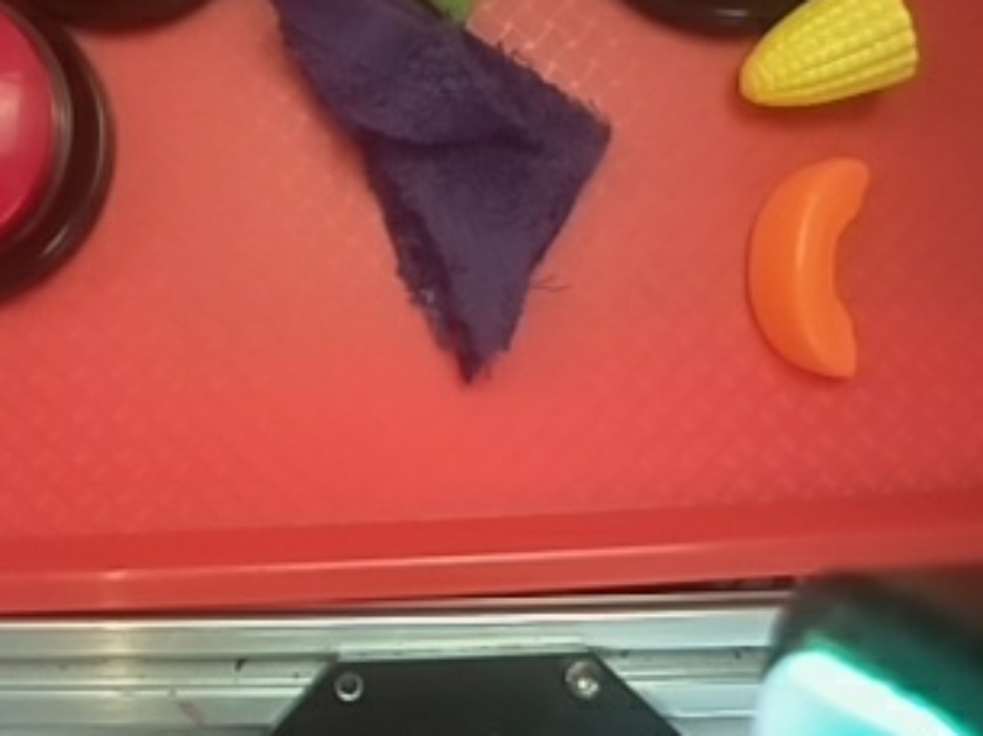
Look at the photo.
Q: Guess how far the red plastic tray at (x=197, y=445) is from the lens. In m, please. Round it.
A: Roughly 0.29 m.
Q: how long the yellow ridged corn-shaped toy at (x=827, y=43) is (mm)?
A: About 46 mm.
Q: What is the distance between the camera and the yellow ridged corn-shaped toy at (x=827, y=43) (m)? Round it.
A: 0.27 m from the camera.
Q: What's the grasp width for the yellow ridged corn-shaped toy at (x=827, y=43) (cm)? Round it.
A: Probably around 3 cm.
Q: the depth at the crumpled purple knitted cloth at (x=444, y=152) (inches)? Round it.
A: Around 11 in.
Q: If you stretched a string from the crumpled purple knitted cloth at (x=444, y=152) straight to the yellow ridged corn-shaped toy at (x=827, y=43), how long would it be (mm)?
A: About 104 mm.
